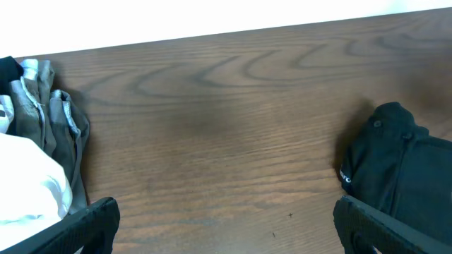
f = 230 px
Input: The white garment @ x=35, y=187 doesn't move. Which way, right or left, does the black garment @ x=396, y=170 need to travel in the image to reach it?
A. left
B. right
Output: A.
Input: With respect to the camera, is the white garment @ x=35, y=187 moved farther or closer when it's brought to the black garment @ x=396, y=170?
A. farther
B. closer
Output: A.
